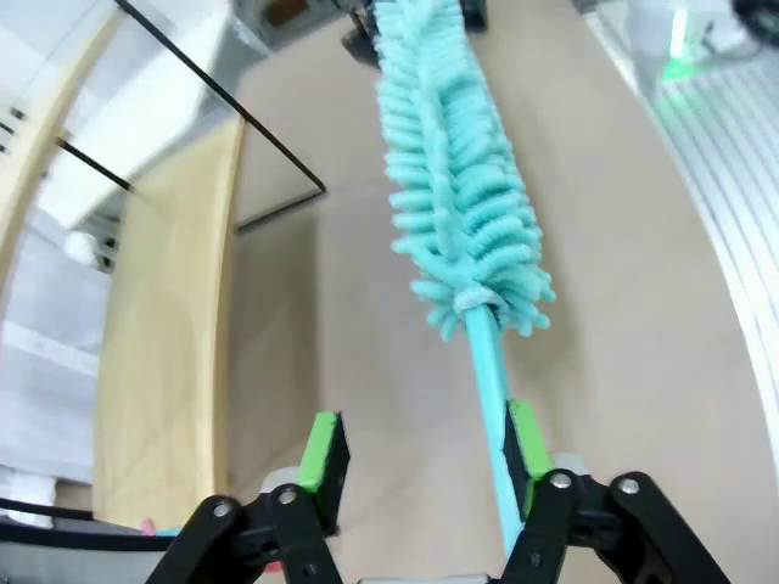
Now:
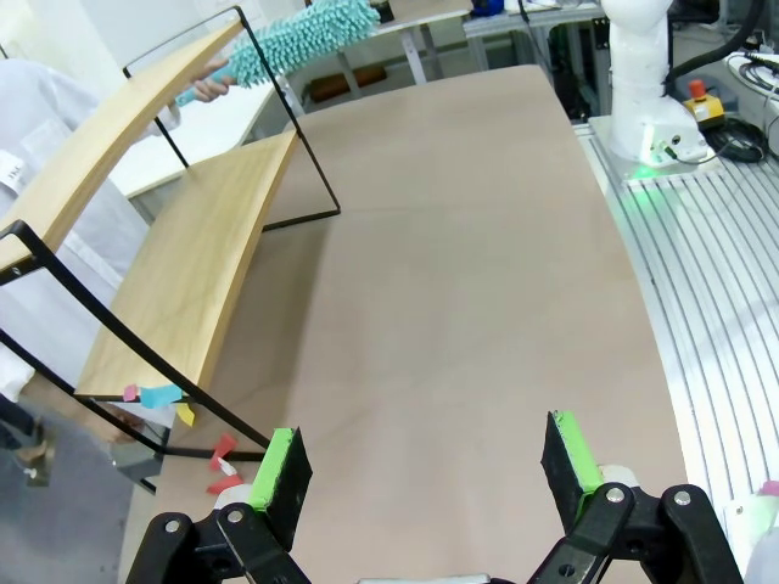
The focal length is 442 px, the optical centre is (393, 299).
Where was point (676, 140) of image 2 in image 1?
[709, 28]
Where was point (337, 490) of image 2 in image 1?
[401, 559]
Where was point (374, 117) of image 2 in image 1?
[341, 50]
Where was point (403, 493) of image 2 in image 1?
[474, 558]
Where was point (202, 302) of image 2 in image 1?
[187, 410]
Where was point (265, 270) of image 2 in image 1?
[257, 283]
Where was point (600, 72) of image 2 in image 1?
out of view
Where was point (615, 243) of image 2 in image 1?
[683, 199]
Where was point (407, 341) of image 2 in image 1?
[446, 369]
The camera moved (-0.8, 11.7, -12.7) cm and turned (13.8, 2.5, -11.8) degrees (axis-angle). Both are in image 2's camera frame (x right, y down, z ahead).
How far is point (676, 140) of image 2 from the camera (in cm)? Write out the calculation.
Same point in image 1: (709, 28)
Lens distortion: too large to triangulate
Depth by eye ≈ 71.2 cm
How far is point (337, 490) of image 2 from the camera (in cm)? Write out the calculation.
Same point in image 1: (401, 559)
Lens distortion: too large to triangulate
Depth by eye ≈ 41.4 cm
